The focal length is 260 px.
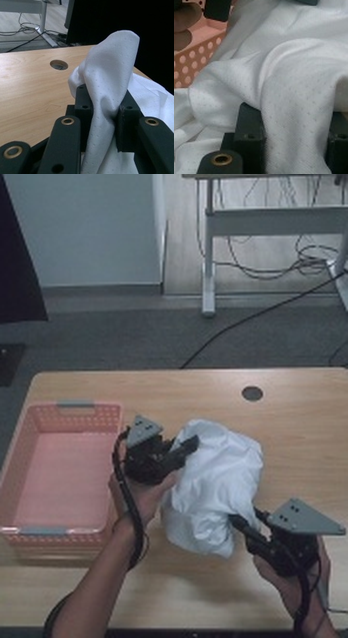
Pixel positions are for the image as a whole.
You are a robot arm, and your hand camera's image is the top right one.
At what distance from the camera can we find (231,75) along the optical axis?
10.8cm

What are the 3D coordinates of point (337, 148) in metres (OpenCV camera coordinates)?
(0.023, 0.019, 0.076)

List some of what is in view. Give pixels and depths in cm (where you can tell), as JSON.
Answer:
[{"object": "white perforated garment", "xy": [320, 74]}, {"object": "pink basket", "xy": [192, 63], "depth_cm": 33.0}]

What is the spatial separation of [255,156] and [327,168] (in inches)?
0.89

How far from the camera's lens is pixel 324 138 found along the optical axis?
0.08 metres

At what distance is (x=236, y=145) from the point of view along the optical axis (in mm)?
77

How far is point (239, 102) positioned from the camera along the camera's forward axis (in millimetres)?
111

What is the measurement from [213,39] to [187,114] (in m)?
0.23

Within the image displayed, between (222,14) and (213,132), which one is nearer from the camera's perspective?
(213,132)

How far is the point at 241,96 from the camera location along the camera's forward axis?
0.10 metres

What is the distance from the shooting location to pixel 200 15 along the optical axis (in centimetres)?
22.0

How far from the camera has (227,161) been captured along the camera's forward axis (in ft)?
0.24

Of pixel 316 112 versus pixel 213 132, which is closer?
pixel 316 112

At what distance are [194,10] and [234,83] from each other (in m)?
0.13

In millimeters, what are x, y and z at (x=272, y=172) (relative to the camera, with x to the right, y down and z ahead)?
(4, 28, 81)

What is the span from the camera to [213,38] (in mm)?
340
